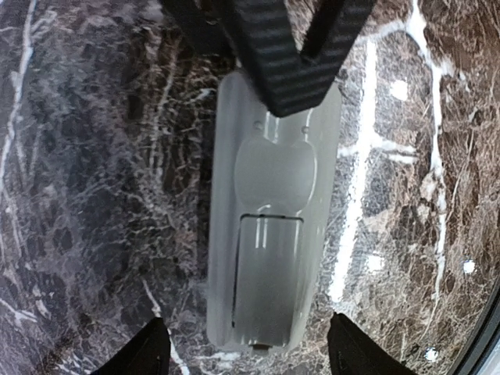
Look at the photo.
[request] Is the pale grey battery cover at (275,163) inside 2 inches of the manipulator's finger tips? Answer yes or no.
[reply] No.
